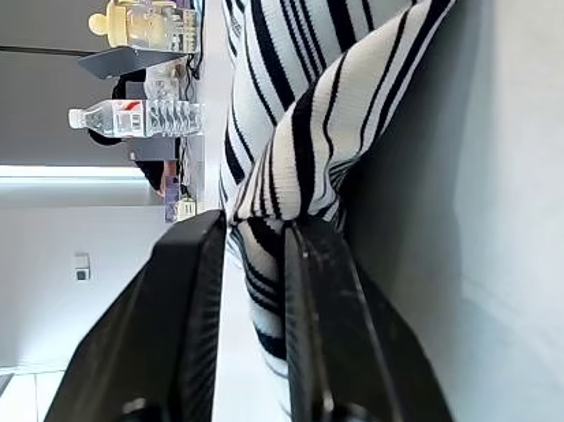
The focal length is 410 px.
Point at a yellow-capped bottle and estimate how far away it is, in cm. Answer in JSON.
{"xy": [141, 23], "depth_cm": 76.7}
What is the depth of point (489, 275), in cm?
8.3
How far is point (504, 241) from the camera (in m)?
0.08
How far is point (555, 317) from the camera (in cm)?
7.1
